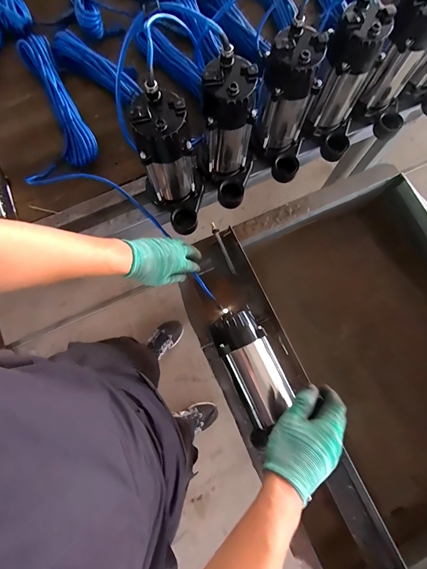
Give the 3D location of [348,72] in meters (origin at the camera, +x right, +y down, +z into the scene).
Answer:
(0.247, -0.387, 0.546)

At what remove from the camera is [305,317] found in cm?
82.3

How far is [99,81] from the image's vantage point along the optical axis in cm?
74.1

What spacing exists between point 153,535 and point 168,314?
112.1 cm

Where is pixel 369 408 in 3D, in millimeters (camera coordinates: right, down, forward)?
(355, 282, 678)

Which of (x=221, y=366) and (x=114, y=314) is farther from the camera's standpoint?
(x=114, y=314)

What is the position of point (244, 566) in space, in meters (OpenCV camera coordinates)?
(0.033, 0.300, 0.318)

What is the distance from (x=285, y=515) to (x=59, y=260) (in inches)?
16.23

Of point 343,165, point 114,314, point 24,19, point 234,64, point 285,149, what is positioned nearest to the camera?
point 234,64

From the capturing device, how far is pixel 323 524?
0.74 metres

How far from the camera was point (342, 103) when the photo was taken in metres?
0.63

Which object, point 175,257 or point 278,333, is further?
point 278,333

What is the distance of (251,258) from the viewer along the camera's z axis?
87.8 centimetres

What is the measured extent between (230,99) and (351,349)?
24.73 inches

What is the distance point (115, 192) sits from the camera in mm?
677

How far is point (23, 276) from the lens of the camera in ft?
1.20

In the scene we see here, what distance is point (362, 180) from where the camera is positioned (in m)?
0.70

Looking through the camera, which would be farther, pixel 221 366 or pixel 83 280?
pixel 83 280

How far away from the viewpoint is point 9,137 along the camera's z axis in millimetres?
719

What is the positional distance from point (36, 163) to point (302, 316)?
0.76 m

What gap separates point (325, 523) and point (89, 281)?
127.7 centimetres

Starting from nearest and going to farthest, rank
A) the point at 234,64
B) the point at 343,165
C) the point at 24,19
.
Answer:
the point at 234,64 < the point at 24,19 < the point at 343,165

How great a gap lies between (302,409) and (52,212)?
2.105 ft
